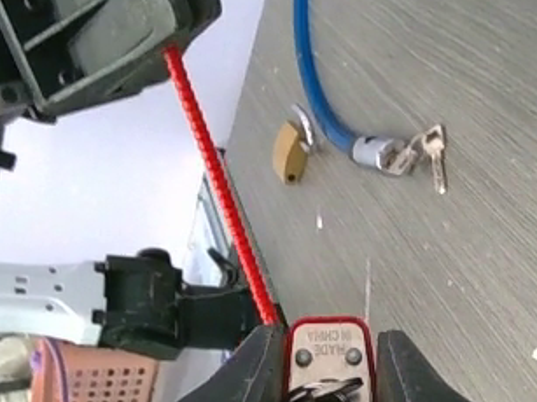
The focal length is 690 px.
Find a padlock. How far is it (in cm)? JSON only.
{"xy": [289, 152], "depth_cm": 59.0}
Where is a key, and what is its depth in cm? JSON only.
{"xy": [432, 144], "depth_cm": 40.7}
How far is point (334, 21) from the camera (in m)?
0.569
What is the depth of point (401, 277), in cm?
43.1
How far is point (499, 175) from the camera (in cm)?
35.1
